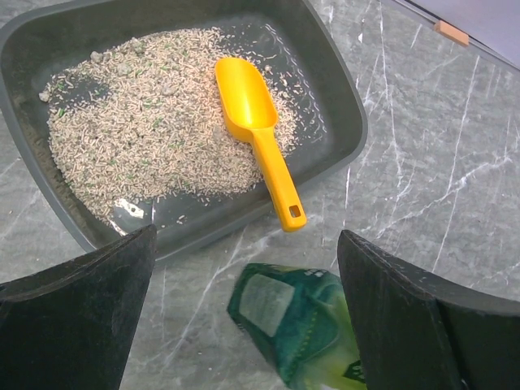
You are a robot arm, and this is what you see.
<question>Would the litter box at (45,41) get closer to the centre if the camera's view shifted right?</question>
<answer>no</answer>
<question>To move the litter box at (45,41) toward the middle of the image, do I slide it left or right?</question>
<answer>right</answer>
